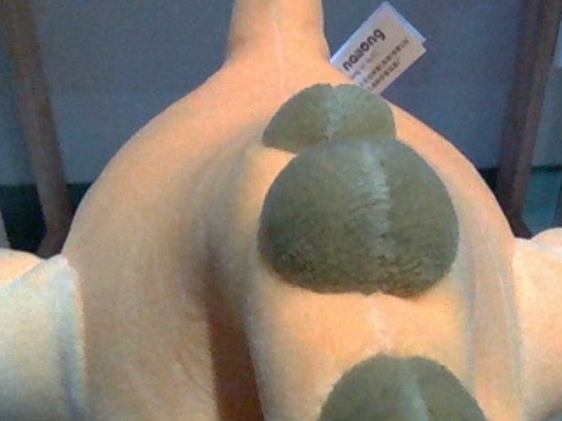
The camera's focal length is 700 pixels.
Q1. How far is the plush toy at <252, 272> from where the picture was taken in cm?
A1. About 8.0 cm

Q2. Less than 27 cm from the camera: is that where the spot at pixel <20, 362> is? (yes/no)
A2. Yes

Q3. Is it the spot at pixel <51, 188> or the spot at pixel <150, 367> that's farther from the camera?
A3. The spot at pixel <51, 188>

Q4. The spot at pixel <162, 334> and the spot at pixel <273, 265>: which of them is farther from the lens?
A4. The spot at pixel <162, 334>

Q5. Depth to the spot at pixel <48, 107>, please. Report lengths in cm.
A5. About 102.3 cm

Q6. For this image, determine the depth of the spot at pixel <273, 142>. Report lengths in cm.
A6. About 9.8 cm

